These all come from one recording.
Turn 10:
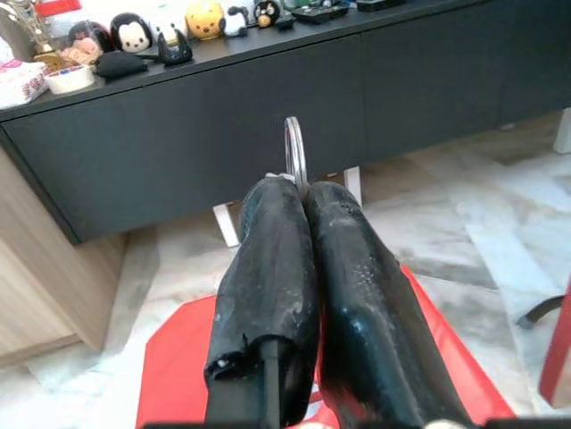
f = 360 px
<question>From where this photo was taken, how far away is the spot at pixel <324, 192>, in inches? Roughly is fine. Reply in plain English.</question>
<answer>The distance between the camera and the spot at pixel <324, 192> comes out to 3 inches.</answer>
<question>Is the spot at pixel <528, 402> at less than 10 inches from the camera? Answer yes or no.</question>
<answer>no</answer>
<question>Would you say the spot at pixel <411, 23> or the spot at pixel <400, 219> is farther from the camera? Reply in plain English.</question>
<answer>Between the spot at pixel <411, 23> and the spot at pixel <400, 219>, the object deeper in the scene is the spot at pixel <400, 219>.</answer>
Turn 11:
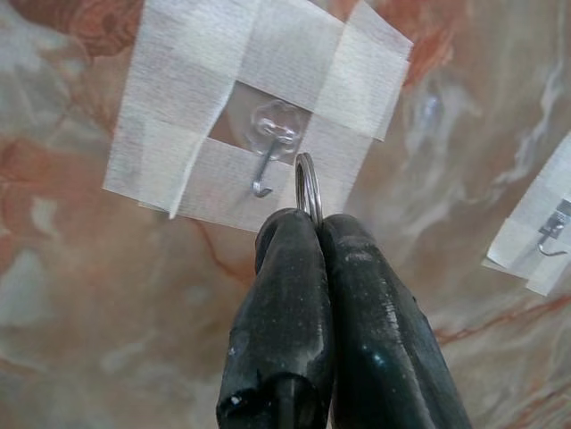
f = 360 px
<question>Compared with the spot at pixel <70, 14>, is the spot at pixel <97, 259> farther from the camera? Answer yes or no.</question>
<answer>yes</answer>
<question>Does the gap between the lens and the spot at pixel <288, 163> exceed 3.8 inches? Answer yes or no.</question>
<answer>yes</answer>
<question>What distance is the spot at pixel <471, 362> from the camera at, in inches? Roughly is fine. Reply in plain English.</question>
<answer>The spot at pixel <471, 362> is at a depth of 10 inches.</answer>
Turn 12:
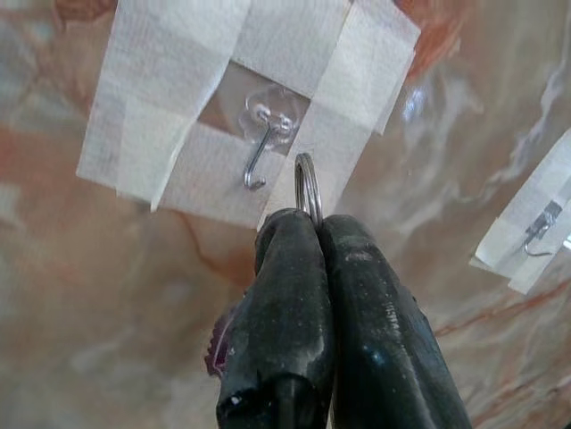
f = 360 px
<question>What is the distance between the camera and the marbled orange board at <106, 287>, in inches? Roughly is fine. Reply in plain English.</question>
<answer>The depth of the marbled orange board at <106, 287> is 5 inches.</answer>
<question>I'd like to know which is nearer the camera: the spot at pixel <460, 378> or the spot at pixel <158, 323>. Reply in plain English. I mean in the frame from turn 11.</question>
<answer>Comparing how far the spot at pixel <460, 378> and the spot at pixel <158, 323> are from the camera, the nearer is the spot at pixel <158, 323>.</answer>
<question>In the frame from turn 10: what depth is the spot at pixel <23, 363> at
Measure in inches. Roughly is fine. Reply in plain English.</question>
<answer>The spot at pixel <23, 363> sits 35 inches from the camera.</answer>
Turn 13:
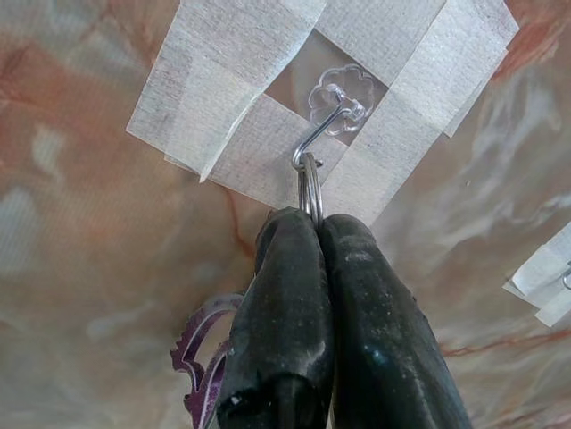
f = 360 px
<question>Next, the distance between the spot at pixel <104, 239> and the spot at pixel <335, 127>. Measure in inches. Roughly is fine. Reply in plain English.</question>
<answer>The estimated distance from the spot at pixel <335, 127> to the spot at pixel <104, 239> is 3 inches.</answer>
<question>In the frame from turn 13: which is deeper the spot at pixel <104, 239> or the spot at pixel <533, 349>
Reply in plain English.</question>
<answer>Out of the spot at pixel <104, 239> and the spot at pixel <533, 349>, the one further from the camera is the spot at pixel <533, 349>.</answer>
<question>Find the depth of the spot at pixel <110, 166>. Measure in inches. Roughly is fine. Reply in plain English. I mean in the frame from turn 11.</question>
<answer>The spot at pixel <110, 166> has a depth from the camera of 5 inches.</answer>
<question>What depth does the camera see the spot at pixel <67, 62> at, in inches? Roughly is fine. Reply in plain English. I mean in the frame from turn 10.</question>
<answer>The z-distance from the camera to the spot at pixel <67, 62> is 34 inches.</answer>
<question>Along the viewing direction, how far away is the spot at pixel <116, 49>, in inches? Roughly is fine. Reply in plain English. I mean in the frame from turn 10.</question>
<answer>The photo places the spot at pixel <116, 49> at a depth of 38 inches.</answer>
